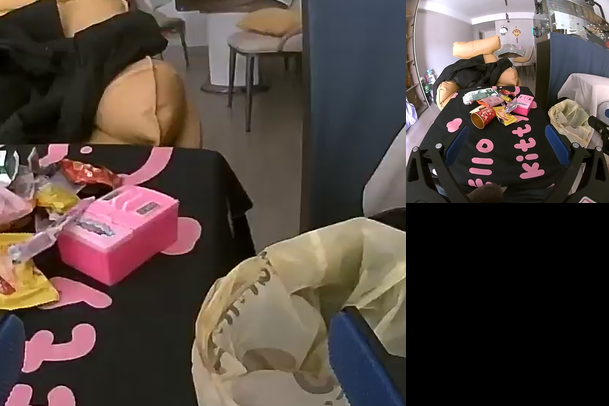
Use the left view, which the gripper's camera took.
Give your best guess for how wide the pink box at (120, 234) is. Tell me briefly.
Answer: 82 mm wide.
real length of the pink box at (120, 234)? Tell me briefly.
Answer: Estimated 126 mm.
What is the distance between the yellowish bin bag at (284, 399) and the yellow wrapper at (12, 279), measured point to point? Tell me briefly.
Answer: Somewhere around 276 mm.
